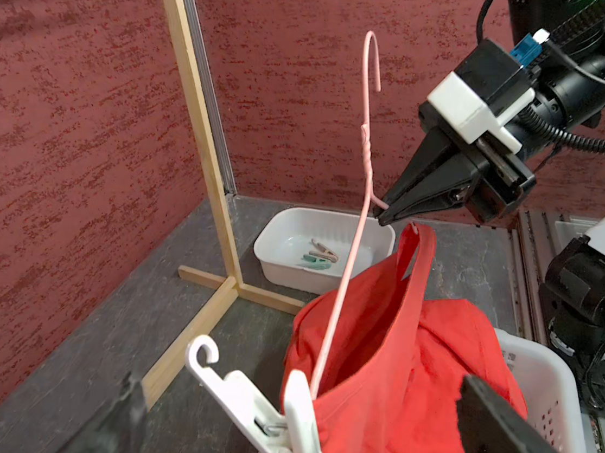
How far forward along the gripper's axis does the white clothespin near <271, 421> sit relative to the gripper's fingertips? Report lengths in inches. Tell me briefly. Looks like 0.9 inches.
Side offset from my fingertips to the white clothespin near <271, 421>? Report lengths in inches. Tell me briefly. 0.5 inches to the left, roughly.
